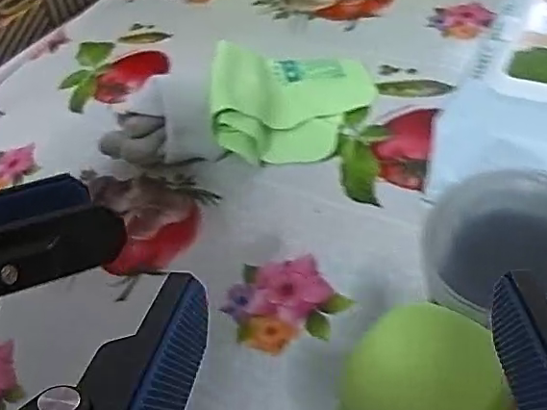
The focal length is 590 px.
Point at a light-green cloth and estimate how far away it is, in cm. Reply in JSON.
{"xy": [275, 107], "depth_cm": 36.5}
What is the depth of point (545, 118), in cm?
25.0
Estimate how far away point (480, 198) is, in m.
0.223
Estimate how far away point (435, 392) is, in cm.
16.5
